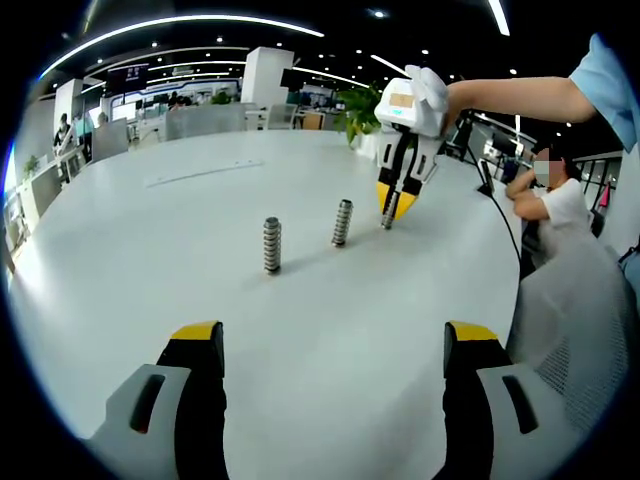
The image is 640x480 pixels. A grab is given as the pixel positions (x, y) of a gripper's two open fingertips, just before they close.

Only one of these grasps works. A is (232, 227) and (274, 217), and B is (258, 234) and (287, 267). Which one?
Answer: B

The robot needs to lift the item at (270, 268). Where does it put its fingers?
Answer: [[244, 258], [295, 239]]

